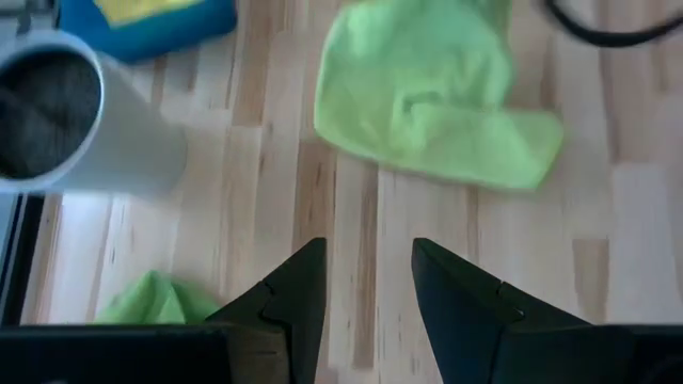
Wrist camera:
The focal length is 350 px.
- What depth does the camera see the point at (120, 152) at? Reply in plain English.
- About 29.6 centimetres from the camera.
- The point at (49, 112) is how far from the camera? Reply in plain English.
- 29.7 centimetres, roughly.
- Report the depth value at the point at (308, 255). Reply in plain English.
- Approximately 9.0 centimetres.
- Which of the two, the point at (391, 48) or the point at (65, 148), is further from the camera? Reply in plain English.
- The point at (391, 48) is deeper.
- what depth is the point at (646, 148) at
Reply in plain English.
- About 32.3 centimetres.
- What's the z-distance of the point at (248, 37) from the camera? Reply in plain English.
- The point at (248, 37) sits about 41.7 centimetres away.
